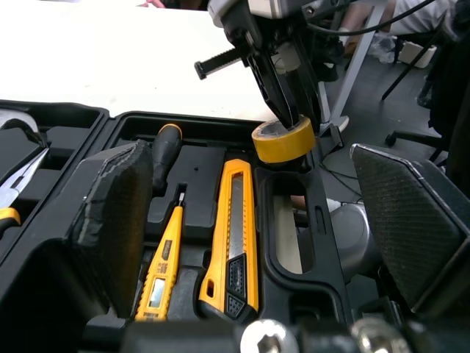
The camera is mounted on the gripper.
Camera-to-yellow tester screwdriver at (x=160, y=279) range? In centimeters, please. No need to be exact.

18 cm

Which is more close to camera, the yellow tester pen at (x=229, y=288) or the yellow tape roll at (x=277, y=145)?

the yellow tester pen

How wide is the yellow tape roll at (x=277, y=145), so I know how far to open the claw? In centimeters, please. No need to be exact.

5 cm

